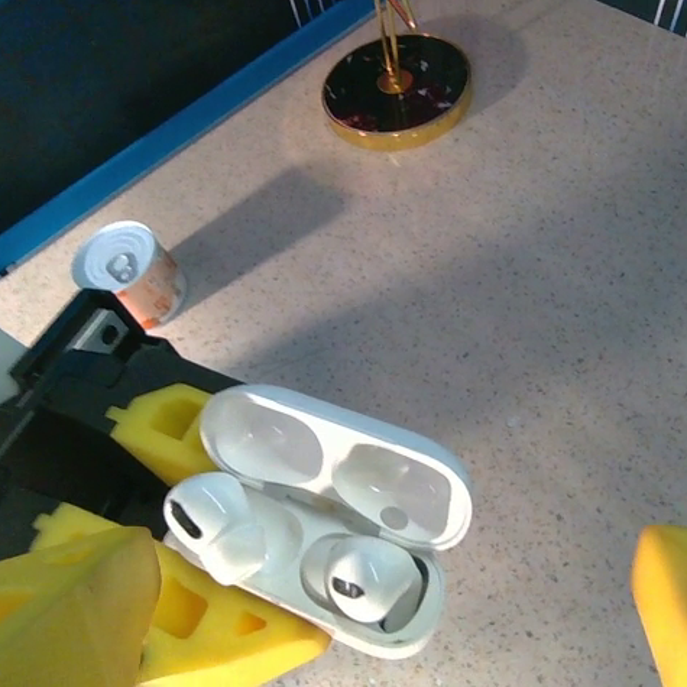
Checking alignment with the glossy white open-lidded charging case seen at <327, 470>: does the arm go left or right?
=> left
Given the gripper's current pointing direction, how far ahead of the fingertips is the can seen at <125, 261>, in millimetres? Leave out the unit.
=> 380
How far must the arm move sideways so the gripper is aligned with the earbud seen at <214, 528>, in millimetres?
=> 34 left
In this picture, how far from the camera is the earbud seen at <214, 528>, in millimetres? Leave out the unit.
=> 108
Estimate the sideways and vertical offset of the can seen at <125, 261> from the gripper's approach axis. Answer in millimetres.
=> 219 left, 71 down
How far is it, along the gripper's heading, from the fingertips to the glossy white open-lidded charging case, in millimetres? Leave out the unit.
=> 23
